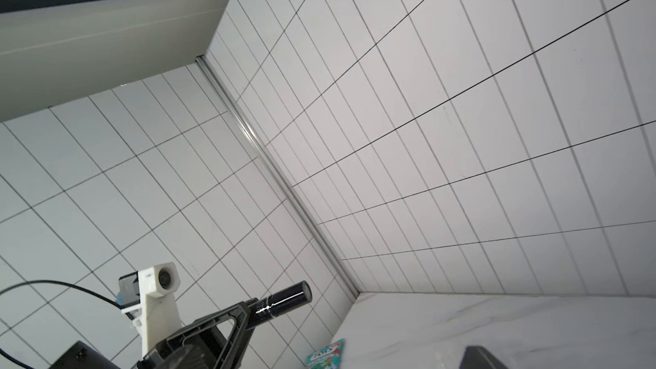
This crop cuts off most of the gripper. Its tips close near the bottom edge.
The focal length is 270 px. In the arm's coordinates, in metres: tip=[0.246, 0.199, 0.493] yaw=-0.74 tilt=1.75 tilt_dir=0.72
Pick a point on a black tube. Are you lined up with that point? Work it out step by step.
Black tube: pixel (290, 299)
Where the gripper would land if lowered vertically: below the picture
Gap right in the picture: about -0.077 m
Gap up in the picture: about 0.157 m
Picture right, in the arm's axes = (cos(yaw), sin(yaw)) = (cos(-0.74), sin(-0.74)) = (0.738, -0.674)
Picture up, in the arm's axes = (-sin(yaw), cos(yaw)) = (0.674, 0.738)
Move = gap right * picture right + gap up * picture up = -0.077 * (0.738, -0.674) + 0.157 * (0.674, 0.738) = (0.049, 0.168) m
Target = tip + move = (0.246, 0.199) + (0.049, 0.168) = (0.295, 0.367) m
Distance to move = sqrt(0.049^2 + 0.168^2) = 0.175 m
Lined up (within 0.02 m)? 0.175 >= 0.02, so no
